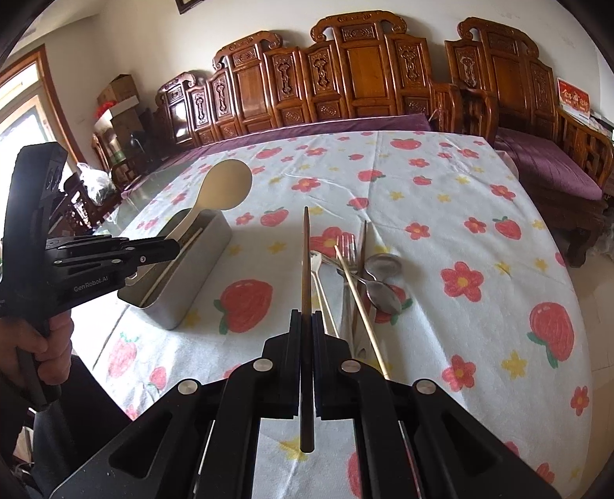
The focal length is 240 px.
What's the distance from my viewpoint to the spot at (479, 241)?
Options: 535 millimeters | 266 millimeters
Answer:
266 millimeters
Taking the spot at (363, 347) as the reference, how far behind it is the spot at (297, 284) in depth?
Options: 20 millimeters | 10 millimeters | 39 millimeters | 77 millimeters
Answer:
77 millimeters
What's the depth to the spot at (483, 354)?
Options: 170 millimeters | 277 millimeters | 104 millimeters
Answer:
170 millimeters
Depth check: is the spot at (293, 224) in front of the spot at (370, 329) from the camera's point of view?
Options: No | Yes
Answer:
No
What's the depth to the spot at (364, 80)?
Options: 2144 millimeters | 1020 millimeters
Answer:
1020 millimeters
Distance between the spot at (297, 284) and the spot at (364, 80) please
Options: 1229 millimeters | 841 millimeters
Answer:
1229 millimeters
